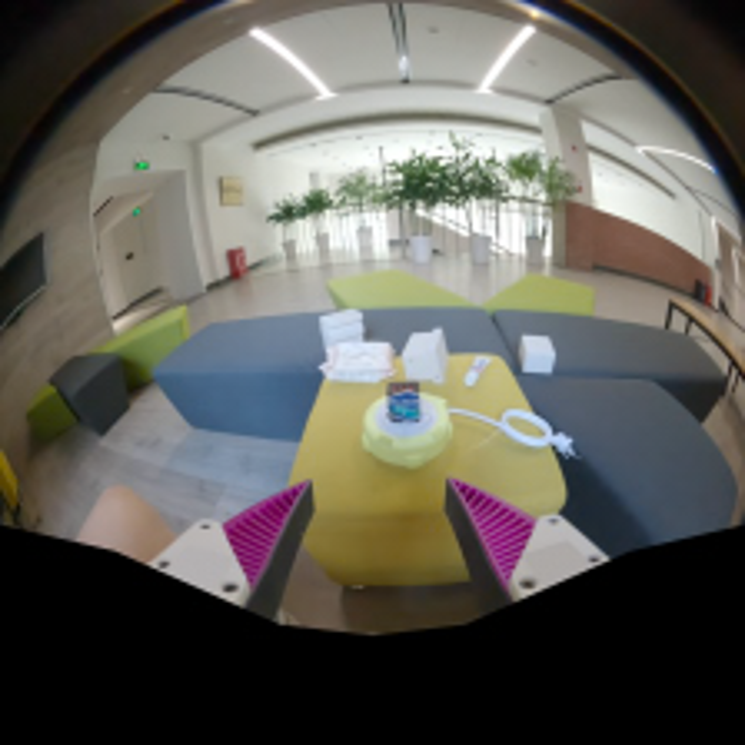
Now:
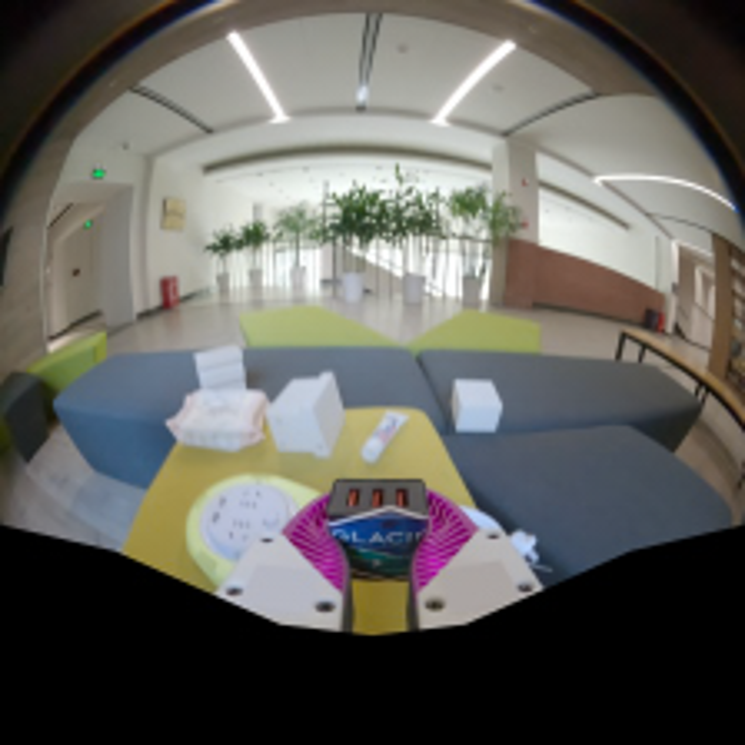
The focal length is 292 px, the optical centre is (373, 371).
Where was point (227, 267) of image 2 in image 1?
[292, 234]
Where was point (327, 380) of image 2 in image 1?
[439, 333]
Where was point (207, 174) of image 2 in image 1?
[258, 151]
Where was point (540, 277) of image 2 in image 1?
[598, 240]
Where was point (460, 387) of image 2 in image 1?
[526, 340]
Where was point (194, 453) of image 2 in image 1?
[344, 387]
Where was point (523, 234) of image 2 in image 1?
[579, 198]
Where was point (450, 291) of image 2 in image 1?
[515, 250]
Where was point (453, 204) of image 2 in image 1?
[510, 168]
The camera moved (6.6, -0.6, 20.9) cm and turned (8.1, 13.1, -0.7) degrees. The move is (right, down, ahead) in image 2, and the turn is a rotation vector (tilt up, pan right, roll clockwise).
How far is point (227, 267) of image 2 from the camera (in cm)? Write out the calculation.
In image 1: (292, 234)
Lens distortion: too large to triangulate
Estimated depth: about 572.5 cm
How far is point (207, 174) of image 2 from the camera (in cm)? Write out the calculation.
In image 1: (258, 151)
Lens distortion: too large to triangulate
Estimated depth: about 452.2 cm
